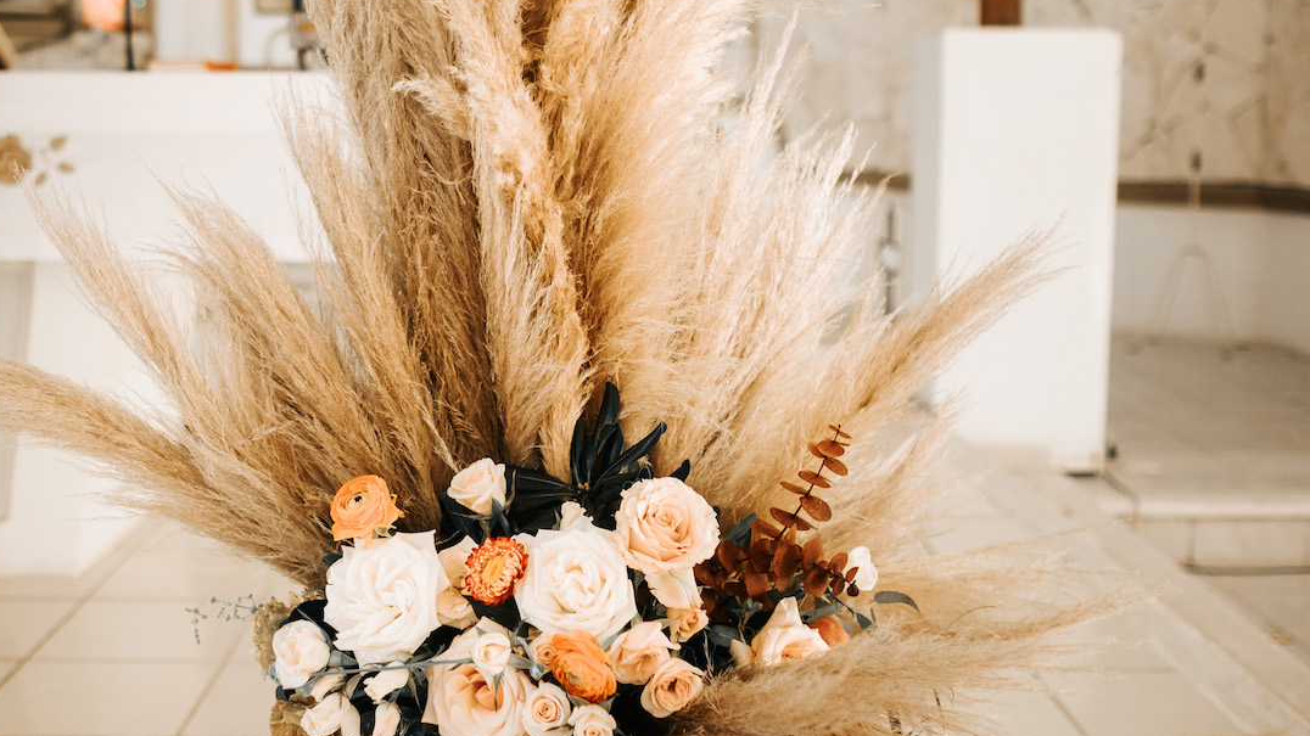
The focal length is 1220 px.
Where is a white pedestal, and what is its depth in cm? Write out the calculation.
Location: (1012, 186)
Opposite edges: (1008, 28), (1056, 465)
Size in pixels = √((1056 - 1008)² + (465 - 28)²) = 440 px
Actual size ≈ 98.5 cm
Distance = focal length × actual size / size in pixels = 1220 × 98.5 / 440 = 273.1 cm
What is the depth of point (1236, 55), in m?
4.60
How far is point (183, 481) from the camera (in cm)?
85.8
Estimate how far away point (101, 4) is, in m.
3.81
